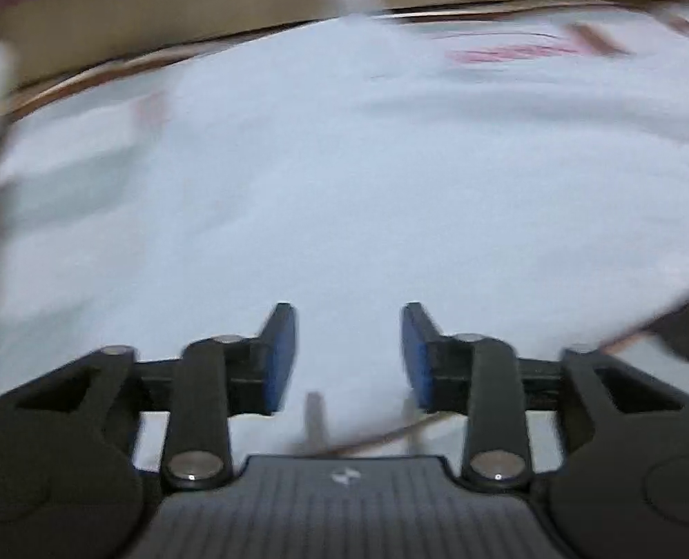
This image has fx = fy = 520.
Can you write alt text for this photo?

A dark robot gripper with its jaws open over a blurry, pale, sheet-like surface.

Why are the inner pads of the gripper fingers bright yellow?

They aren't yellow; they're blue.

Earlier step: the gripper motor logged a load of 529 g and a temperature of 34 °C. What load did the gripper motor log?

529 g

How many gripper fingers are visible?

There are two gripper fingers visible.

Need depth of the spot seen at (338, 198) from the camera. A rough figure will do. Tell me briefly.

About 31 cm.

